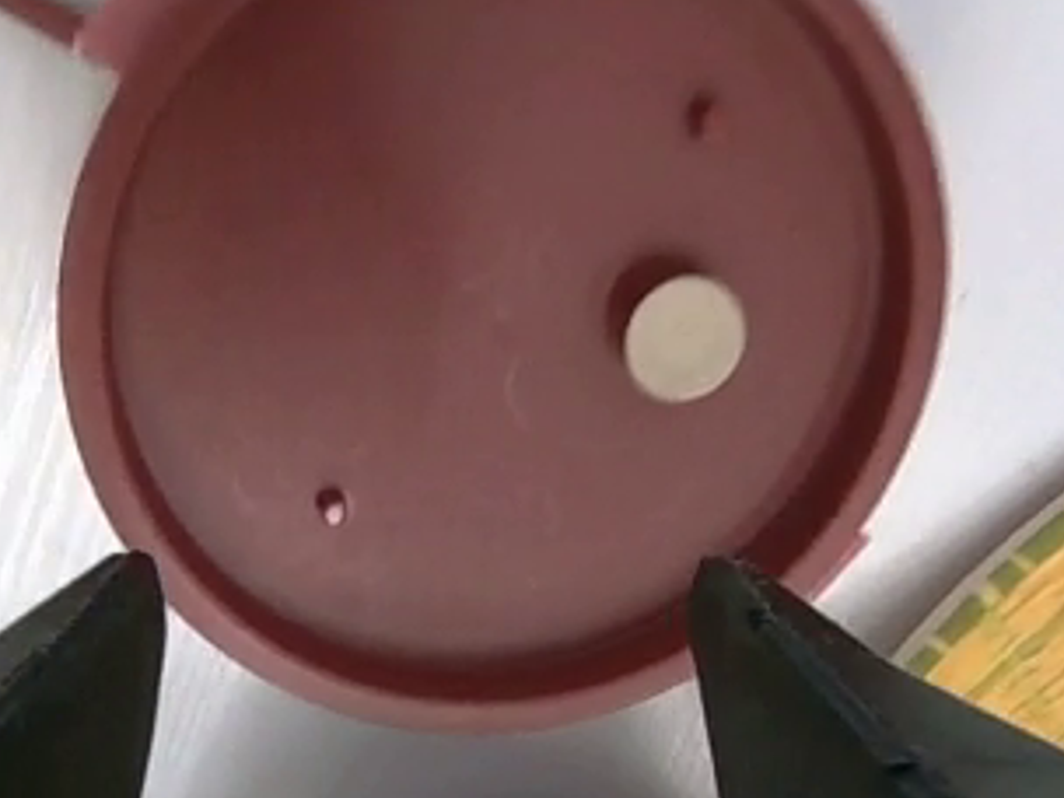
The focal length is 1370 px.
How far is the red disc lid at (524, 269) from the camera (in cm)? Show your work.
Actual span: about 14.5 cm
Endpoints: (123, 527), (884, 40)
Span in the image = sqrt((884 - 123)^2 + (527 - 40)^2) = 903 px
Depth = focal length * actual span / span in the image = 1370 * 14.5 / 903 = 22.0 cm
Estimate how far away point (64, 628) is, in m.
0.119
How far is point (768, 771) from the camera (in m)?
0.123
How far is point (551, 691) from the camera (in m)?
0.246
